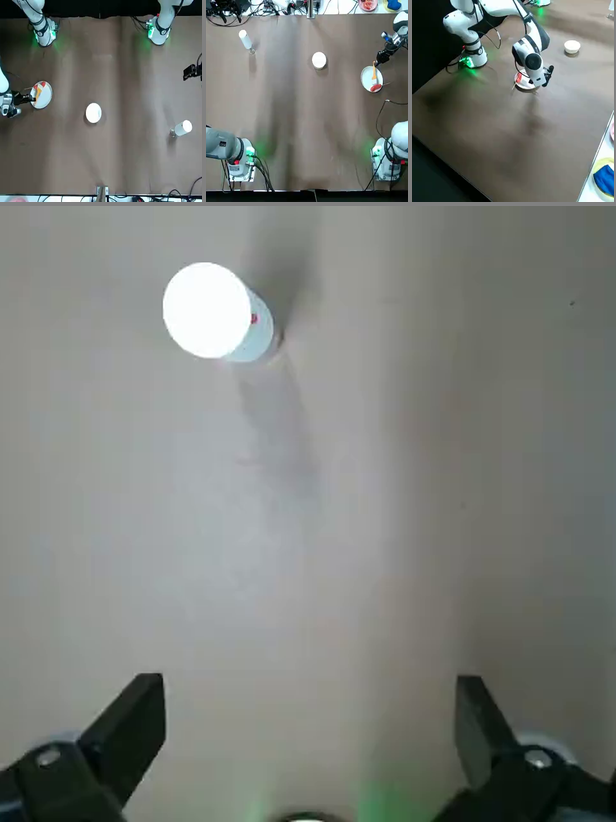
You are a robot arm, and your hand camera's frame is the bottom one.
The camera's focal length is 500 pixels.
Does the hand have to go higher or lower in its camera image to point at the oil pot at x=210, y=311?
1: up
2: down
1: up
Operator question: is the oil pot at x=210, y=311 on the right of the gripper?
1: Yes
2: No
2: No
